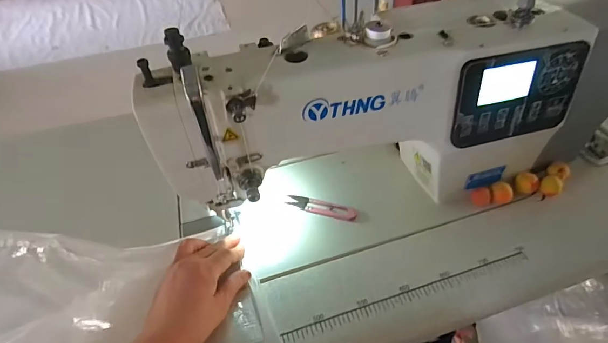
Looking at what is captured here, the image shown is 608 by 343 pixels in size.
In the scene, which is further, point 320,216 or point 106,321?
point 320,216

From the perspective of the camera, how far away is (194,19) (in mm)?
2525

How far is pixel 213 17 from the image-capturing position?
252.7cm

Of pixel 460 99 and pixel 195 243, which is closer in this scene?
pixel 460 99

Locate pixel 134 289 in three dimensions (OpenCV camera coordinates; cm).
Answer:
(-17.7, 12.4, 41.2)

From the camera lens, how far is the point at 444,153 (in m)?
0.430

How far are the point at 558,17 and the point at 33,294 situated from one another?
0.592m

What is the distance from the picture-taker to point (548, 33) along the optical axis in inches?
14.48

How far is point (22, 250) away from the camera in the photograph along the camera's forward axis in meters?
0.361

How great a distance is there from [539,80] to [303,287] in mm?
340

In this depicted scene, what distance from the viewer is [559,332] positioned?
702 mm

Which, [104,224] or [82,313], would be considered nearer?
[82,313]

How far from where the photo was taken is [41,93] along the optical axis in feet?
7.302

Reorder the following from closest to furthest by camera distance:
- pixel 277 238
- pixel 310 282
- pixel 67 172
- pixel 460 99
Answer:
pixel 460 99 < pixel 310 282 < pixel 277 238 < pixel 67 172

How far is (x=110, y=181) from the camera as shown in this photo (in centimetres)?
57.9

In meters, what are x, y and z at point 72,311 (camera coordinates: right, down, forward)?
(-0.219, 0.132, 0.376)

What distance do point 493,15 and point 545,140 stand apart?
0.180 meters

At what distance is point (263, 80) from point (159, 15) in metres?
2.601

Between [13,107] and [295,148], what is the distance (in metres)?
2.418

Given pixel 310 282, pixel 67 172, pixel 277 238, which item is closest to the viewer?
pixel 310 282

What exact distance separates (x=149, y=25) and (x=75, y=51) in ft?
1.522

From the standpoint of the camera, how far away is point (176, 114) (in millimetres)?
330

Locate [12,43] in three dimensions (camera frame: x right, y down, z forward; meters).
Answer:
(-1.699, -0.749, 2.293)
